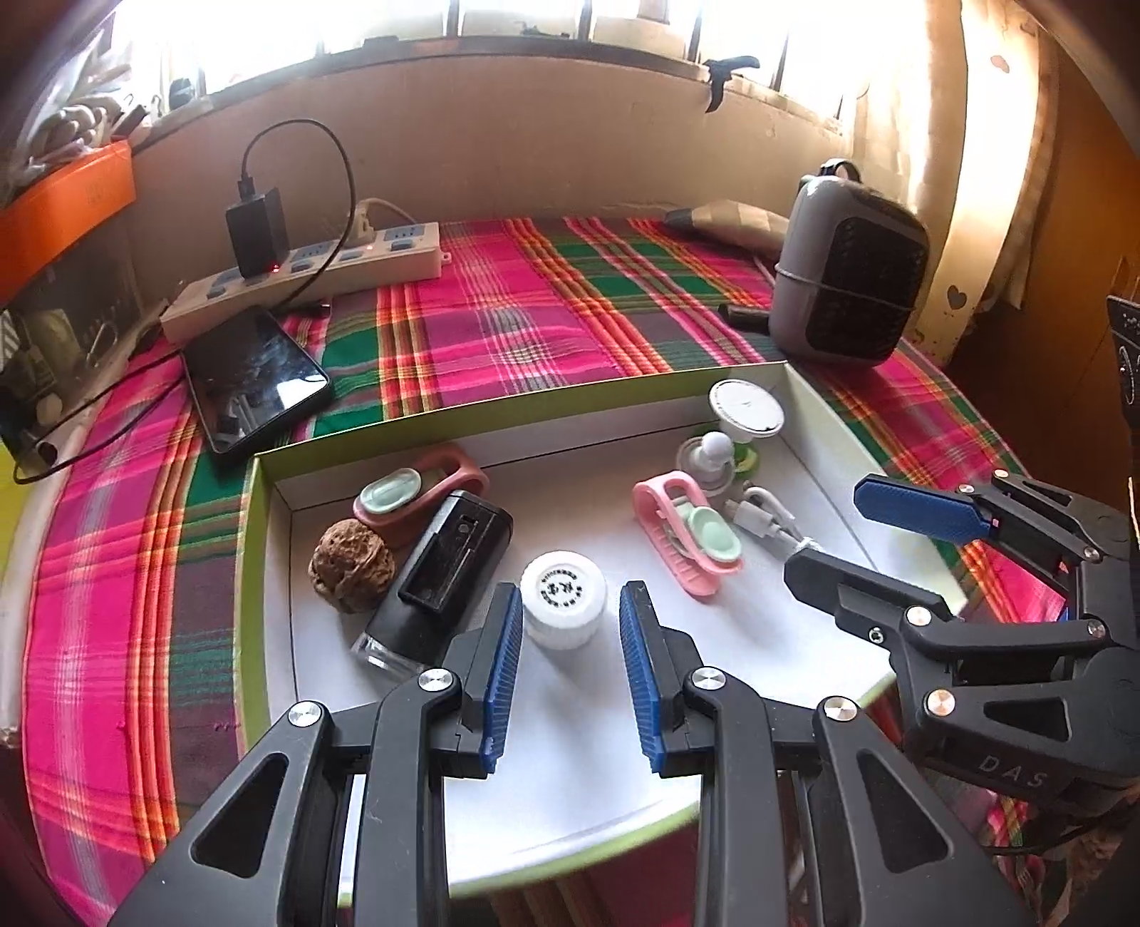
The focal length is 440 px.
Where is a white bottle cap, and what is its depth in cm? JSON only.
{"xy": [563, 596], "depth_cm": 13.0}
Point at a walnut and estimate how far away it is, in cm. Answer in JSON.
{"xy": [351, 565], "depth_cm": 12.0}
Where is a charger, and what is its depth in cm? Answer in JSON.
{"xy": [256, 233], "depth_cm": 23.4}
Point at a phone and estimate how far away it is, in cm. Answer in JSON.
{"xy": [254, 379], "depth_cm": 20.1}
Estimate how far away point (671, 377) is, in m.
0.18
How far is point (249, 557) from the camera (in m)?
0.11
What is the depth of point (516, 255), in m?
0.34
